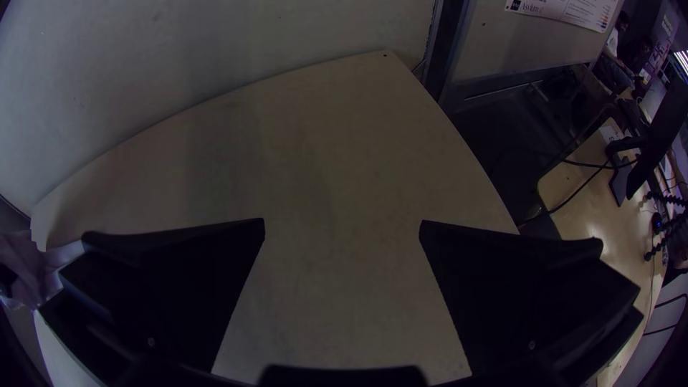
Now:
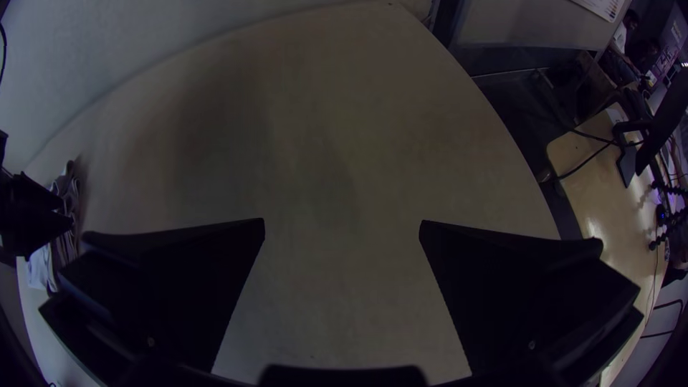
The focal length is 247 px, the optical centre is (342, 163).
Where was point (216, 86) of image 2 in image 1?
[225, 157]
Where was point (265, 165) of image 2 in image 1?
[280, 242]
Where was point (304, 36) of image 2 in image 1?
[304, 102]
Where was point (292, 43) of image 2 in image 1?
[293, 110]
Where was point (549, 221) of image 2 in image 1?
hidden
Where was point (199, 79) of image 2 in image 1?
[207, 146]
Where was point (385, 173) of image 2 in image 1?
[383, 246]
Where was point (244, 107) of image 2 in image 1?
[254, 183]
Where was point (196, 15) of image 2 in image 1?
[196, 75]
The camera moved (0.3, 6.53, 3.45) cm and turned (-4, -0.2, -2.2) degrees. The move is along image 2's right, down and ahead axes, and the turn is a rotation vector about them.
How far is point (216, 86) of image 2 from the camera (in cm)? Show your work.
Same point in image 1: (225, 157)
Lens distortion: too large to triangulate
Depth by eye ~ 28.8 cm
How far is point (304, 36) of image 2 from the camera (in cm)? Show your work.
Same point in image 1: (304, 102)
Lens distortion: too large to triangulate
Depth by eye ~ 32.9 cm
